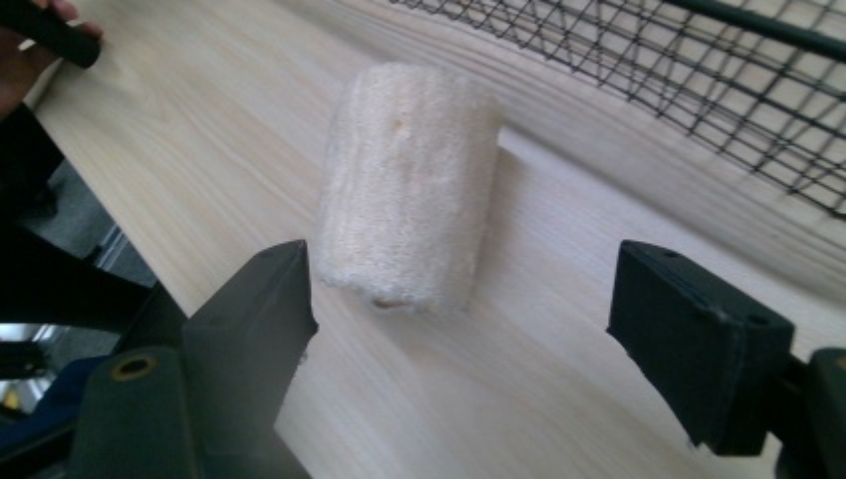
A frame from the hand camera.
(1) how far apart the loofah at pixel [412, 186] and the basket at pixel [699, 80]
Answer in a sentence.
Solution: The basket at pixel [699, 80] lies at a distance from the loofah at pixel [412, 186] of about 123 millimetres.
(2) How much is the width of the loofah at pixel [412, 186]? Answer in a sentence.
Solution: The loofah at pixel [412, 186] is approximately 60 millimetres in width.
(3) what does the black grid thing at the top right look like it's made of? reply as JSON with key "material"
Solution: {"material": "metal wire"}
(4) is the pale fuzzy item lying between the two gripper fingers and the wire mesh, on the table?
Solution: yes, it's on the table
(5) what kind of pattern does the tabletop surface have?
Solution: It has a light wood-grain pattern with fine streaks.
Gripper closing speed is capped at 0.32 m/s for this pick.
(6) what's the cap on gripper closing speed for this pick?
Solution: The gripper closing speed is capped at 0.32 m/s.
